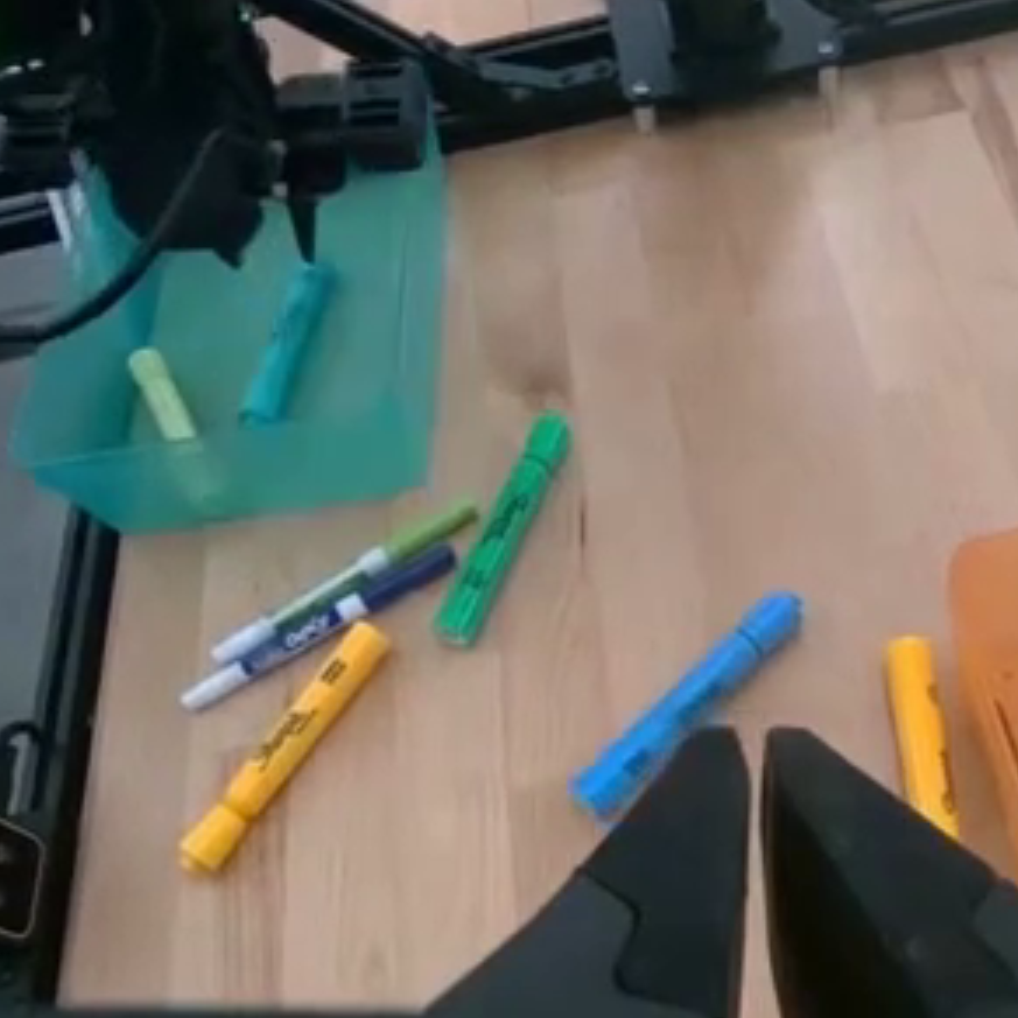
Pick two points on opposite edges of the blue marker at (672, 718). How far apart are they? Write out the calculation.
Physical size ≈ 12.0 cm
Edge pixels: (585, 804), (795, 598)
Size in pixels = √((795 - 585)² + (804 - 598)²) = 294 px
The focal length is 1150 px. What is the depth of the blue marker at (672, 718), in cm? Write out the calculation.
Depth = focal length · physical size / size in pixels = 1150 · 12.0 / 294 = 46.9 cm
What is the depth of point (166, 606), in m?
0.55
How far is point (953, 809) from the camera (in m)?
0.43
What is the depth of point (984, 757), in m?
0.44
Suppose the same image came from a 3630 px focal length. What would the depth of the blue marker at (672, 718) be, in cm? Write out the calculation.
Depth = focal length · physical size / size in pixels = 3630 · 12.0 / 294 = 148.2 cm
